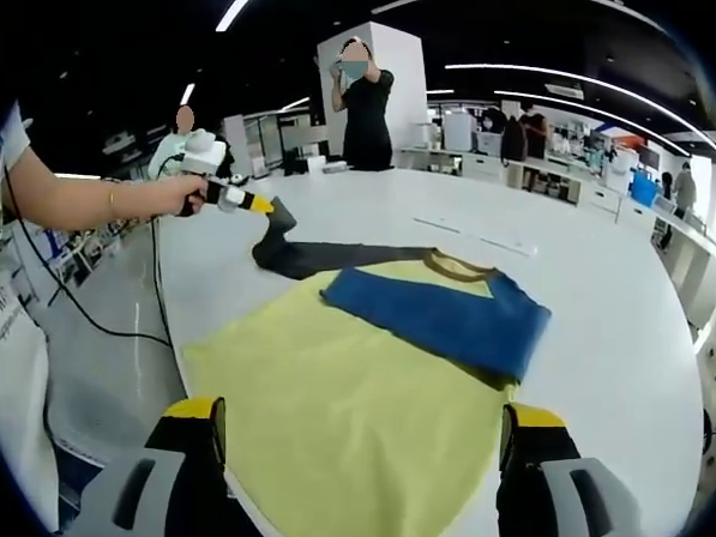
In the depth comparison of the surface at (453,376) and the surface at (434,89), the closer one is the surface at (453,376).
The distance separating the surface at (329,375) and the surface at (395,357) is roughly 73 millimetres.
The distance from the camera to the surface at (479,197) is 759 millimetres.
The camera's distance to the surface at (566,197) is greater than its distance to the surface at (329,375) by 2831 millimetres.
